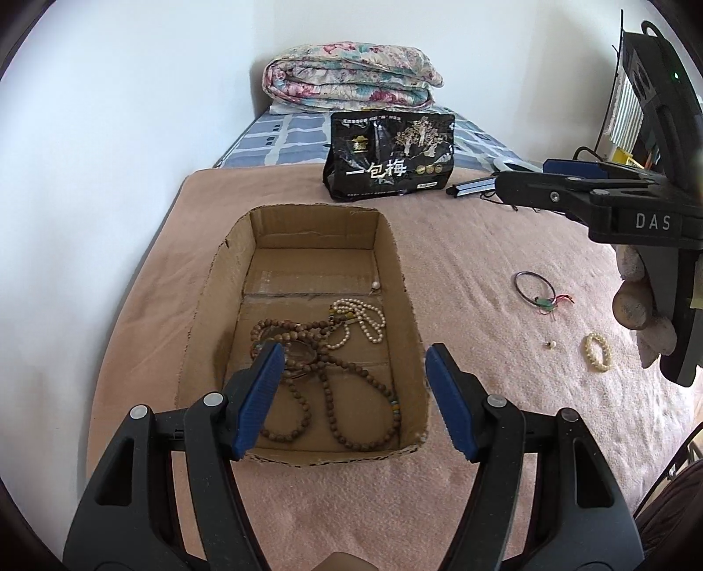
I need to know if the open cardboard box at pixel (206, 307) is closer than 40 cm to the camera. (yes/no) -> Yes.
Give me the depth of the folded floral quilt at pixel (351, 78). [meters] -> Around 0.874 m.
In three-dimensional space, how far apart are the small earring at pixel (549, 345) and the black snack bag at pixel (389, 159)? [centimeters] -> Around 36.7 cm.
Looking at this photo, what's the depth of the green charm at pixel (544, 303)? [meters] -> Around 0.301 m.
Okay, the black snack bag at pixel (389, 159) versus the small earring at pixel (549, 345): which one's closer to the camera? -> The small earring.
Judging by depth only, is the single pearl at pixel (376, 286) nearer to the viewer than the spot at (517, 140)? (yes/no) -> Yes.
